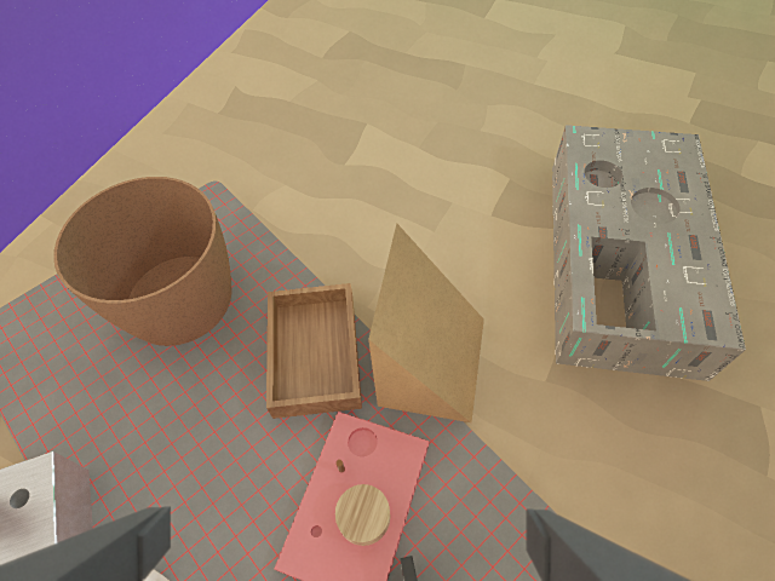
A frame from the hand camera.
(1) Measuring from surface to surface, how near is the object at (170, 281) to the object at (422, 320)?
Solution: about 13 cm
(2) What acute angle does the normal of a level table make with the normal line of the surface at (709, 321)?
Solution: about 0°
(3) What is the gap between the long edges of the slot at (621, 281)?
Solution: about 4 cm
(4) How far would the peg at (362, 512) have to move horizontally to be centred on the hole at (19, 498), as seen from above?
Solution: about 21 cm
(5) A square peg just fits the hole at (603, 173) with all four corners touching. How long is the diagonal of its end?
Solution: about 3 cm
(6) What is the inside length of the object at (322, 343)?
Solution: about 9 cm
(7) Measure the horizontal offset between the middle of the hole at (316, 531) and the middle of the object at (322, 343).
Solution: about 13 cm
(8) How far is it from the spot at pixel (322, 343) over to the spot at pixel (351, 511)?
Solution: about 13 cm
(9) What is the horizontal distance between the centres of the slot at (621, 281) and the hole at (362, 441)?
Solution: about 21 cm
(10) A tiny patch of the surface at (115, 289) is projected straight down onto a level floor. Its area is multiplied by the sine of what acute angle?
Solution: about 12°
